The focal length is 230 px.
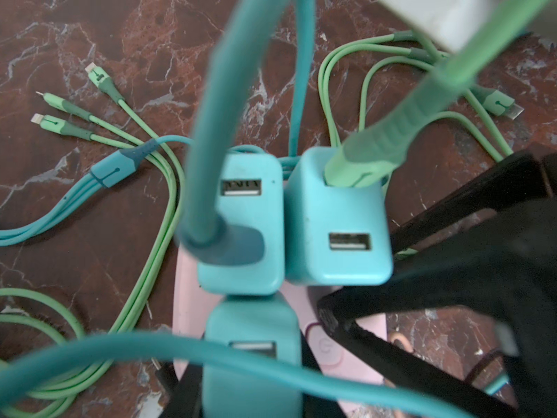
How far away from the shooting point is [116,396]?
7.6 centimetres

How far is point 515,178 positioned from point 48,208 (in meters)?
0.238

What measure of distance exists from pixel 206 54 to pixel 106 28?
3.13 inches

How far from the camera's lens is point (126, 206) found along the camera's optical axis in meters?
0.140

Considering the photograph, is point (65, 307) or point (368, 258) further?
point (65, 307)

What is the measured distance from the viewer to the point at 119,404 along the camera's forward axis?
7.7 cm

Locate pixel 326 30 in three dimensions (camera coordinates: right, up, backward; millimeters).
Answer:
(35, 125, -179)

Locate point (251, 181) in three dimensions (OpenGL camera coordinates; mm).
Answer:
(-9, 8, -72)

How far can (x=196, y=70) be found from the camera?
6.42 inches

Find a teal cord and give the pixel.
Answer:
(209, 126)

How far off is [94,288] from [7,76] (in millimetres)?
160

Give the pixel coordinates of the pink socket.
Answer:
(369, 320)

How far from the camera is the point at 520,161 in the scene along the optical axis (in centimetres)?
9.5

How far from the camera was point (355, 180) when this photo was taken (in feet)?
0.241

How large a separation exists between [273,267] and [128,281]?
113mm

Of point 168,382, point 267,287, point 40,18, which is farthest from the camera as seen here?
point 40,18

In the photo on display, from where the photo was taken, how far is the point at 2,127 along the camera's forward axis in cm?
14.2

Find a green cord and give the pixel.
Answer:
[393,120]

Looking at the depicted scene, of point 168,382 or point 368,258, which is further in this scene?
point 168,382

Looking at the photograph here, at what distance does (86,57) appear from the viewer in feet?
0.516
